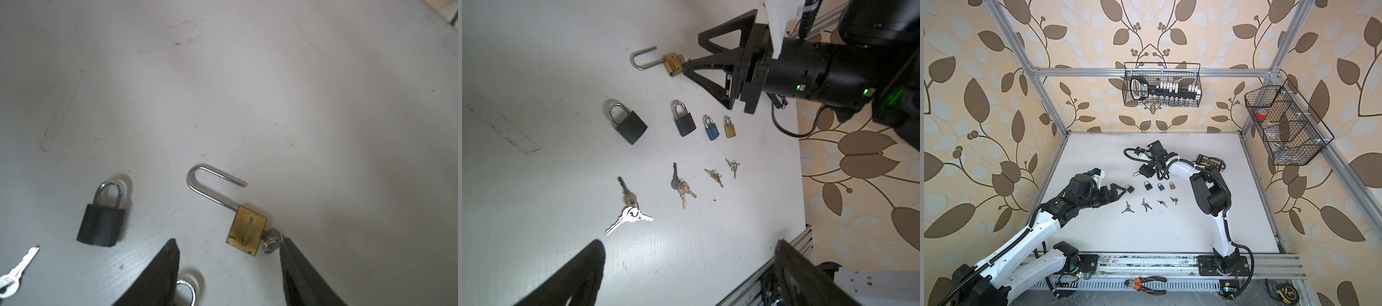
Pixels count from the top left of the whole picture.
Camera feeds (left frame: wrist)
So is the brass padlock at (246, 230) left of the fingers, or right of them? Right.
How far should the end effector advance along its axis to be level with the brass padlock at (246, 230) in meters? 0.04 m.
